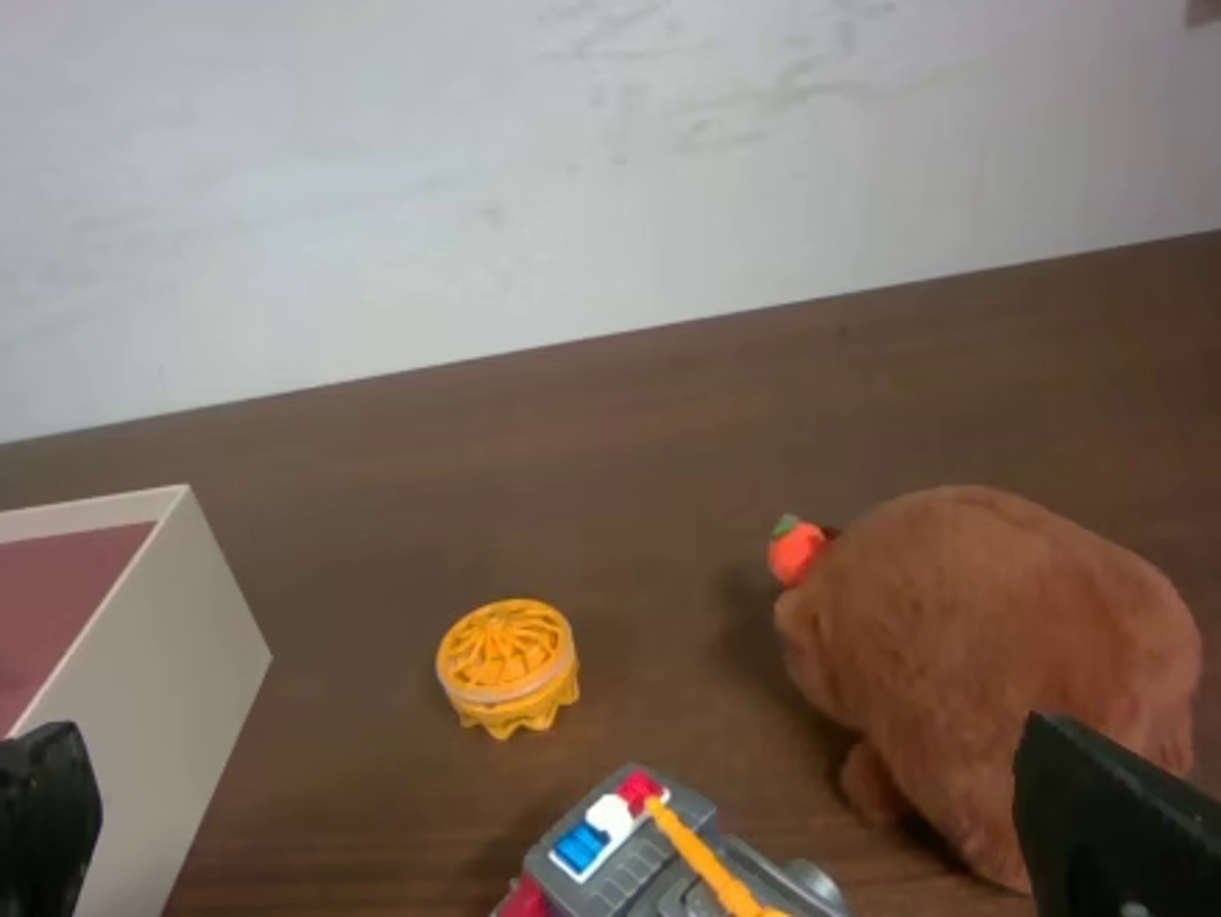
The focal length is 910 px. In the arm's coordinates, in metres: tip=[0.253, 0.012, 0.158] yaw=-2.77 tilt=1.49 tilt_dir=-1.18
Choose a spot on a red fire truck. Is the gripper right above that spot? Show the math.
Red fire truck: pixel (678, 876)
Where the gripper would land: below the image
Offset right in the image ≈ 0.011 m
Offset up in the image ≈ 0.056 m
Image right, in the arm's axes = (cos(yaw), sin(yaw)) = (cos(-2.77), sin(-2.77)) = (-0.932, -0.363)
Image up, in the arm's axes = (-sin(yaw), cos(yaw)) = (0.363, -0.932)
Move = offset right × image right + offset up × image up = 0.011 × (-0.932, -0.363) + 0.056 × (0.363, -0.932) = (0.010, -0.056) m
New position = tip + move = (0.253, 0.012) + (0.010, -0.056) = (0.263, -0.044) m
Length of the move = √(0.010² + (-0.056)²) = 0.057 m
Lined up (within 0.02 m)? 0.057 ≥ 0.02, so no
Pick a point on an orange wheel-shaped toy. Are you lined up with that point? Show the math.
Orange wheel-shaped toy: pixel (503, 659)
Where the gripper would land: below the image
Offset right in the image ≈ -0.041 m
Offset up in the image ≈ 0.180 m
Image right, in the arm's axes = (cos(yaw), sin(yaw)) = (cos(-2.77), sin(-2.77)) = (-0.932, -0.363)
Image up, in the arm's axes = (-sin(yaw), cos(yaw)) = (0.363, -0.932)
Move = offset right × image right + offset up × image up = -0.041 × (-0.932, -0.363) + 0.180 × (0.363, -0.932) = (0.104, -0.153) m
New position = tip + move = (0.253, 0.012) + (0.104, -0.153) = (0.357, -0.141) m
Length of the move = √(0.104² + (-0.153)²) = 0.185 m
Lined up (within 0.02 m)? 0.185 ≥ 0.02, so no
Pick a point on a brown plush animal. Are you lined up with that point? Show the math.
Brown plush animal: pixel (996, 650)
Where the gripper would land: below the image
Offset right in the image ≈ 0.097 m
Offset up in the image ≈ 0.107 m
Image right, in the arm's axes = (cos(yaw), sin(yaw)) = (cos(-2.77), sin(-2.77)) = (-0.932, -0.363)
Image up, in the arm's axes = (-sin(yaw), cos(yaw)) = (0.363, -0.932)
Move = offset right × image right + offset up × image up = 0.097 × (-0.932, -0.363) + 0.107 × (0.363, -0.932) = (-0.052, -0.135) m
New position = tip + move = (0.253, 0.012) + (-0.052, -0.135) = (0.201, -0.123) m
Length of the move = √((-0.052)² + (-0.135)²) = 0.145 m
Lined up (within 0.02 m)? 0.145 ≥ 0.02, so no
